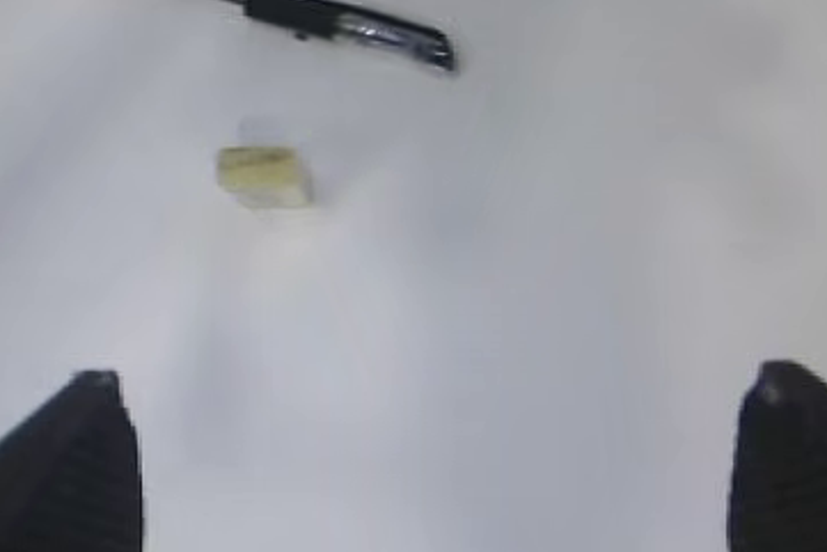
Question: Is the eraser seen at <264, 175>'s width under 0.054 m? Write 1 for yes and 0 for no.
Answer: 1

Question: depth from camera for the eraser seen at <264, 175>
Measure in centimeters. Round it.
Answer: 32

